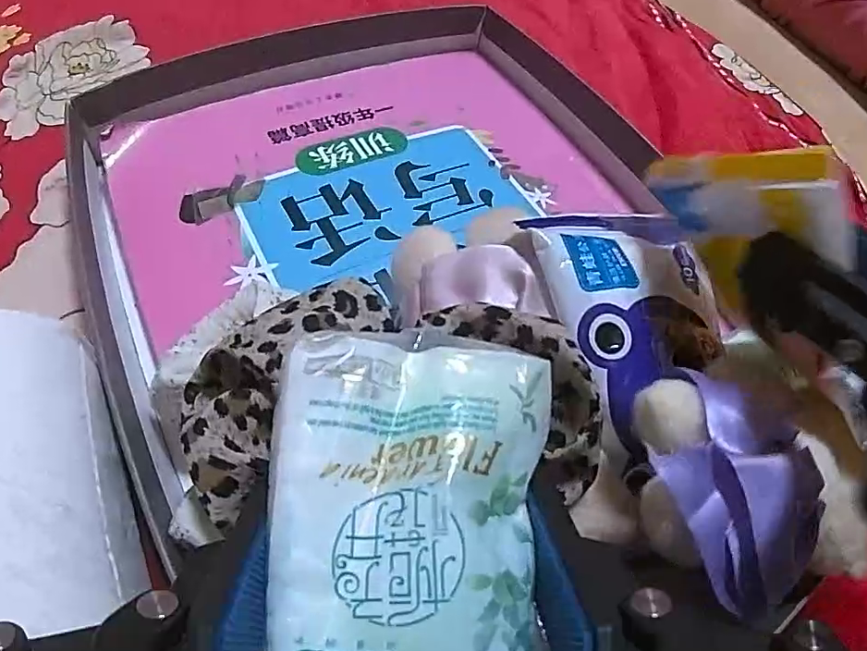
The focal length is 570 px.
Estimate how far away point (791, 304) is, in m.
0.10
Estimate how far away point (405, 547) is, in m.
0.09
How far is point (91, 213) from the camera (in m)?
0.19
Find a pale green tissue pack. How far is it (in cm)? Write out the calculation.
Location: (409, 442)
Opposite edges: (269, 533), (532, 535)
Size in the image = √((532 − 269)² + (535 − 533)²) = 263 px
Real size ≈ 4.7 cm
Depth = focal length × real size ÷ size in the image = 570 × 4.7 ÷ 263 = 10.2 cm
